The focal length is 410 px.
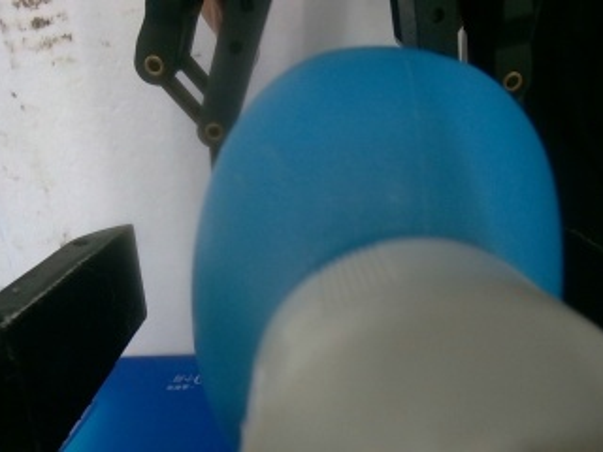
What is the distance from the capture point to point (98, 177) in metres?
0.26

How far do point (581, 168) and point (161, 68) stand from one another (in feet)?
1.13

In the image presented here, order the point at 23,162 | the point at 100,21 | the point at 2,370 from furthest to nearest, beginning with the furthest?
the point at 23,162
the point at 100,21
the point at 2,370

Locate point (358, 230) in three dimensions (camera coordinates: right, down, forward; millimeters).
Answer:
(9, 1, 65)

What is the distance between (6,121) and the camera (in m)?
0.25

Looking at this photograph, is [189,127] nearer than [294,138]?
No

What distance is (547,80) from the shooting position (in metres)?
0.33

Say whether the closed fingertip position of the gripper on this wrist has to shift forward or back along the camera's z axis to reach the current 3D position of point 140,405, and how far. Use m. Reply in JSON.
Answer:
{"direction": "forward", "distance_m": 0.135}

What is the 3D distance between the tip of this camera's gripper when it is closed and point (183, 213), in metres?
0.17

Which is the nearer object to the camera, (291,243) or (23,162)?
(291,243)

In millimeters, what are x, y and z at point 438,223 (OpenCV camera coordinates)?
(22, 0, 65)

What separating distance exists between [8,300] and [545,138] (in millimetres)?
384

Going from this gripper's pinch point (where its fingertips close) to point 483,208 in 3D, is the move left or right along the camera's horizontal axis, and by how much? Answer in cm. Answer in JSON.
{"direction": "right", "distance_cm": 2.0}

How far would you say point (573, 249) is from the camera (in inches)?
3.30

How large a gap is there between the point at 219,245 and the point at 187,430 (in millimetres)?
197

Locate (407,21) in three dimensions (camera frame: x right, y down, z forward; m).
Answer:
(0.028, -0.053, 0.106)

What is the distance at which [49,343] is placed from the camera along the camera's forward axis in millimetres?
67

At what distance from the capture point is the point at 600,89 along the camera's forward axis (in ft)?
0.96

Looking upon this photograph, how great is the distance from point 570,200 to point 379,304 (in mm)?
359

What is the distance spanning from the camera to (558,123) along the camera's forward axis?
0.33m

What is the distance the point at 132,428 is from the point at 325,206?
0.23 m

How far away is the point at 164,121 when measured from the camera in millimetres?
246

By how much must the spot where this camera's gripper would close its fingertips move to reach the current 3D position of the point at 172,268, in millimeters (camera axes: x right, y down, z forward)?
(-97, 21, 162)

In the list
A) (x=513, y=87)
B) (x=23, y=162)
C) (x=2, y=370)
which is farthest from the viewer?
(x=23, y=162)

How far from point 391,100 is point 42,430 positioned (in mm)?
79

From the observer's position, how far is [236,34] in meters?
0.11

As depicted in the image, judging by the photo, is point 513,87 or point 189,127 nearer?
point 513,87
